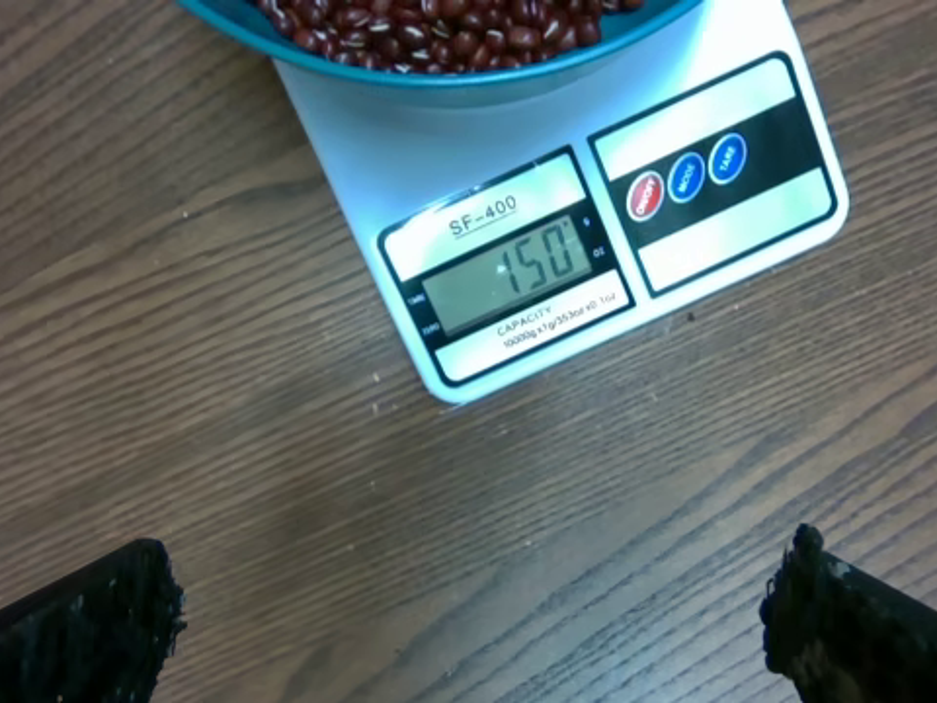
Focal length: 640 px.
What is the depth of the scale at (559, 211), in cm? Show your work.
Real span: about 15.2 cm
Edge pixels: (358, 240), (799, 44)
Span in pixels = sqrt((799 - 358)^2 + (240 - 44)^2) = 483 px
Depth = focal length * real span / span in pixels = 640 * 15.2 / 483 = 20.1 cm
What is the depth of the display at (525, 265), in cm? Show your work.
Real span: about 5.2 cm
Edge pixels: (433, 306), (580, 242)
Span in pixels = sqrt((580 - 433)^2 + (306 - 242)^2) = 160 px
Depth = focal length * real span / span in pixels = 640 * 5.2 / 160 = 20.8 cm
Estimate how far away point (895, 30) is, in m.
0.218
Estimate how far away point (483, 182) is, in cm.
20.1
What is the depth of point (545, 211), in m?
0.203
